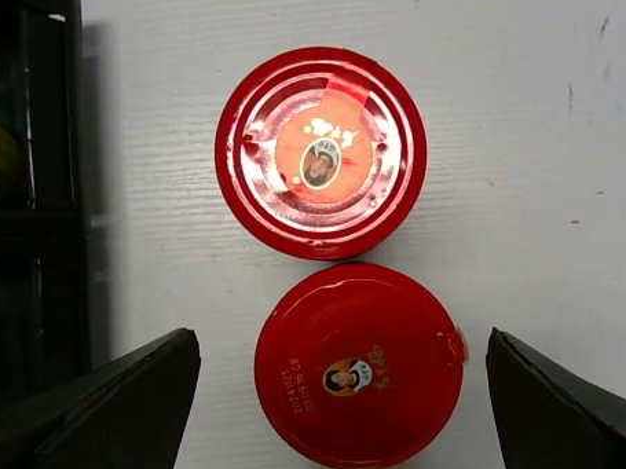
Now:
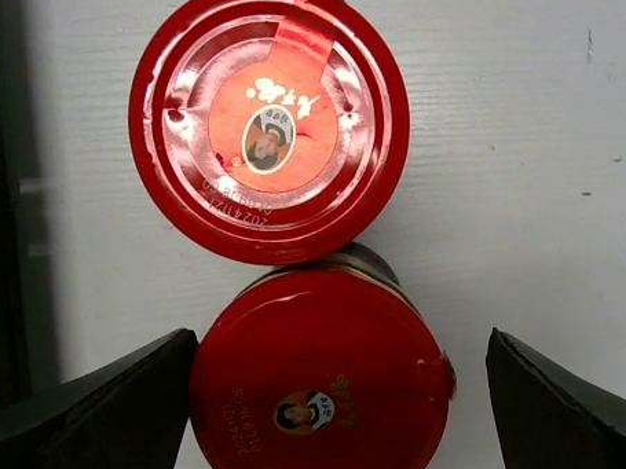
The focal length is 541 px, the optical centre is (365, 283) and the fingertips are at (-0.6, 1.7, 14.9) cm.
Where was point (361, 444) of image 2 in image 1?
[392, 404]
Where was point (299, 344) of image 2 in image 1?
[343, 321]
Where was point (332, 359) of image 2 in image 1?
[369, 333]
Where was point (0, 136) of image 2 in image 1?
[79, 177]
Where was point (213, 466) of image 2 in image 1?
[274, 425]
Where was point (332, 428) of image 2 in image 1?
[370, 390]
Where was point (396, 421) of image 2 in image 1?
[421, 383]
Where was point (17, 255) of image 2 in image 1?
[86, 279]
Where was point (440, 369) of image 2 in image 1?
[456, 339]
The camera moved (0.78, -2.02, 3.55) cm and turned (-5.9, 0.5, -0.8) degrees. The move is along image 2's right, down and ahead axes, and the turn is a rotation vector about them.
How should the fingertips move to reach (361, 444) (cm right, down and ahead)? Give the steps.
Same point in image 1: (392, 404)
Lens distortion: small
Without the rotation = (392, 404) rotated by (5.9, -0.5, 0.8) degrees = (386, 347)
Parallax in y = 347 - 444 = -97 px
Pixels from centre = 347 - 283 = 64 px
Depth = (focal length * move down - pixels from centre * move ahead) / parallax = (541 * (-2.02) - 64 * 3.55) / (-97) = (-1092.82 - 227.2) / (-97) = -1320.02 / (-97) = 13.6 cm
Right of the camera = (x - centre x) * depth / focal length = (361 - 365) * 13.6 / 541 = -0.1 cm
Down from the camera = (y - centre y) * depth / focal length = (444 - 283) * 13.6 / 541 = 4.0 cm
From the fingertips = (right, down, depth) - fingertips = (-0.1, 4.0, 13.6) - (-0.6, 1.7, 14.9) = (0.5, 2.3, -1.3) cm
Would the fingertips close on that exact spot? maybe
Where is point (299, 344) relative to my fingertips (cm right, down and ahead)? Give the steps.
Same point in image 1: (343, 321)
Lens distortion: small
Without the rotation = (343, 321) rotated by (5.9, -0.5, 0.8) degrees = (338, 265)
Parallax in y = 265 - 344 = -79 px
Pixels from centre = 265 - 283 = -18 px
Depth = (focal length * move down - pixels from centre * move ahead) / parallax = (541 * (-2.02) - (-18) * 3.55) / (-79) = (-1092.82 - (-63.9)) / (-79) = -1028.92 / (-79) = 13.0 cm
Right of the camera = (x - centre x) * depth / focal length = (299 - 365) * 13.0 / 541 = -1.6 cm
Down from the camera = (y - centre y) * depth / focal length = (344 - 283) * 13.0 / 541 = 1.5 cm
From the fingertips = (right, down, depth) - fingertips = (-1.6, 1.5, 13.0) - (-0.6, 1.7, 14.9) = (-1.0, -0.2, -1.9) cm
Would the fingertips close on that exact spot? maybe
